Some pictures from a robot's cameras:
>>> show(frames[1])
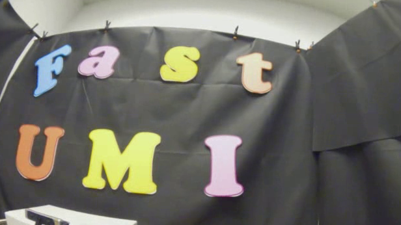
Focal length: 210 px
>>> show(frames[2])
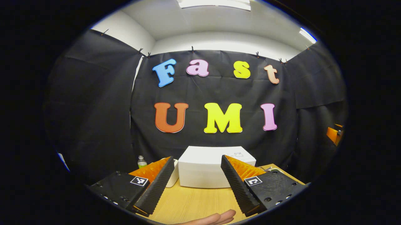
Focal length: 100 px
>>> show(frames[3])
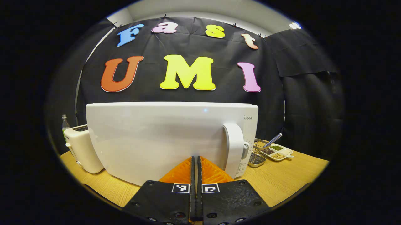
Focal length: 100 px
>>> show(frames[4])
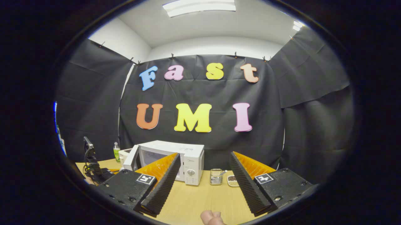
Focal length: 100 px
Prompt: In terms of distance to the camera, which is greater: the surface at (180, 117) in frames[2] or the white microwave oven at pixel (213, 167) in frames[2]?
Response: Looks like the surface at (180, 117) in frames[2].

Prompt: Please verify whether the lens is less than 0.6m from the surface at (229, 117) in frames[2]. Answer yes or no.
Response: No

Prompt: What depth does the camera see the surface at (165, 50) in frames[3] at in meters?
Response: 0.538m.

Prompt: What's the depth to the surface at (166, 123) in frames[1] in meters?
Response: Maybe 0.973m.

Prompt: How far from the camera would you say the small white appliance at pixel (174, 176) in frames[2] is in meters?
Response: Looks like 0.450m.

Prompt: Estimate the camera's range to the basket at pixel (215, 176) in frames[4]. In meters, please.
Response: It's about 0.508m away.

